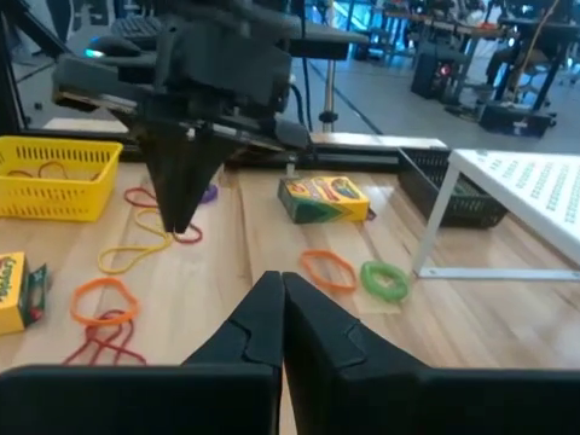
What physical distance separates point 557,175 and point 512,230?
224mm

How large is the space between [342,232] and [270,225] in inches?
3.43

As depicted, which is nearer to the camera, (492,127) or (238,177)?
(238,177)

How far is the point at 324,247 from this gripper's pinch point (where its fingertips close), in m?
0.340

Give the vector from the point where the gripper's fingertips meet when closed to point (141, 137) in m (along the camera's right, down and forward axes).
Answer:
(-0.101, -0.075, 0.152)

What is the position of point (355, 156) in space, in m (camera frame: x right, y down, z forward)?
(0.105, -0.099, 0.655)

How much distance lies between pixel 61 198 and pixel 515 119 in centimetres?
403.1

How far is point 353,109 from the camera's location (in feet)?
12.054

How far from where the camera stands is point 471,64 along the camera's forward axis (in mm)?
4123

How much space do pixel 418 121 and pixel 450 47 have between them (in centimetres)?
97.2

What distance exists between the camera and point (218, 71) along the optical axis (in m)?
0.226

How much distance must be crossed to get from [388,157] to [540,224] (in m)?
0.402

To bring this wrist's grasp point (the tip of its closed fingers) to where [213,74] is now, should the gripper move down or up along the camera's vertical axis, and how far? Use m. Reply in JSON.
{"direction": "up", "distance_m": 0.102}

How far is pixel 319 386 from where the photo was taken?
6.8 centimetres

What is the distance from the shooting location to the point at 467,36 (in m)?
3.916

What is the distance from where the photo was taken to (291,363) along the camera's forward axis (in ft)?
0.286

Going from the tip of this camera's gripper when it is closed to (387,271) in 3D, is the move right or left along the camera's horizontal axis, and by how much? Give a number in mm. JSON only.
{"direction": "right", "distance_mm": 99}

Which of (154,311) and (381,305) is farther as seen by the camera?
(381,305)

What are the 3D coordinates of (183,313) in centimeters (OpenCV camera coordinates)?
(-9.2, 8.3, 32.9)

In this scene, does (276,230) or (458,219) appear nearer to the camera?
(276,230)

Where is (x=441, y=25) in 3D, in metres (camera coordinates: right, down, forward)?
(1.482, -1.889, 4.026)

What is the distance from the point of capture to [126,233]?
413mm

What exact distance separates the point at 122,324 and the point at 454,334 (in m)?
0.286

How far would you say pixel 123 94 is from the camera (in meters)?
0.230

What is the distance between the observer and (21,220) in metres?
0.406

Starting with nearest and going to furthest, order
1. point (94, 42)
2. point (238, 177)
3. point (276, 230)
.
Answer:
point (276, 230) < point (238, 177) < point (94, 42)

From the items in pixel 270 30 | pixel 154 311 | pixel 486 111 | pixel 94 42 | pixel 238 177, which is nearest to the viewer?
pixel 270 30
